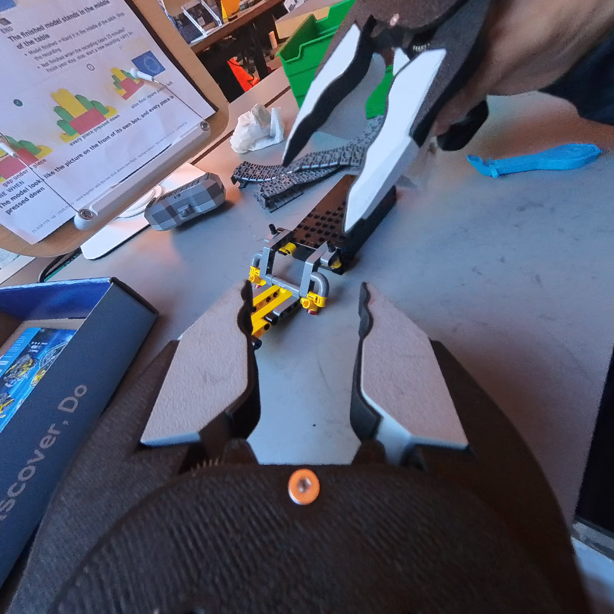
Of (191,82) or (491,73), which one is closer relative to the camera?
(491,73)

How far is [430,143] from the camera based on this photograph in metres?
0.29

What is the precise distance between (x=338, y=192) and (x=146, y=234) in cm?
29.5

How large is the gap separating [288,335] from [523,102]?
1.230 ft

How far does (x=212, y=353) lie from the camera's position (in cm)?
8.6

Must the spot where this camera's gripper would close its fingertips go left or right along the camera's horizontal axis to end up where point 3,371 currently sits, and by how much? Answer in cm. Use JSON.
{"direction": "left", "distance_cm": 31.1}

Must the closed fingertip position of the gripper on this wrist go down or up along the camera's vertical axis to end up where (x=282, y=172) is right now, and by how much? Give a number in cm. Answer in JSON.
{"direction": "up", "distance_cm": 16.5}

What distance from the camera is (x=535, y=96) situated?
0.29 m

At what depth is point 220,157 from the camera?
469 millimetres

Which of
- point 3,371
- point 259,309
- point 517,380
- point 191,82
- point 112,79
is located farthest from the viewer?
point 191,82

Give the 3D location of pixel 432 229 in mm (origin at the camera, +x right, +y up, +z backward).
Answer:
(110, 68, -226)

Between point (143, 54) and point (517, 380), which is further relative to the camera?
point (143, 54)

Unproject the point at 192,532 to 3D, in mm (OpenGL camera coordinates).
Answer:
(-20, -39, -44)

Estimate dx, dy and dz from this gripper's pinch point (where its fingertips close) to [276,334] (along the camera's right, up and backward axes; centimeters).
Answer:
(-2.5, -3.7, -5.8)

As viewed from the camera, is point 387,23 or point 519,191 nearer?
point 387,23

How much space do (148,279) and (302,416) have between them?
0.840 ft

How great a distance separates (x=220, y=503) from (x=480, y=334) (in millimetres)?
173

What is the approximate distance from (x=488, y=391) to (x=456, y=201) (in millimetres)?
174

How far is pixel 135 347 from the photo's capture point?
9.35 inches

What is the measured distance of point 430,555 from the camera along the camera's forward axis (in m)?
0.04

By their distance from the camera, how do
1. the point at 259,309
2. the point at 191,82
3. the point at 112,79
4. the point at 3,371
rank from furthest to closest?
the point at 191,82, the point at 112,79, the point at 3,371, the point at 259,309

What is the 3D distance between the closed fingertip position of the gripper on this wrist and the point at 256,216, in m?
0.20

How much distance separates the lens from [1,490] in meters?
0.15

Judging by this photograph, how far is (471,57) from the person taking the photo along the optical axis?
0.12 metres

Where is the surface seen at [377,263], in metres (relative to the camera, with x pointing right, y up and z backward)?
(0.060, 0.037, -0.221)

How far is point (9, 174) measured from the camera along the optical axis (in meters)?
0.26

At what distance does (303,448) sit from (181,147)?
1.227 ft
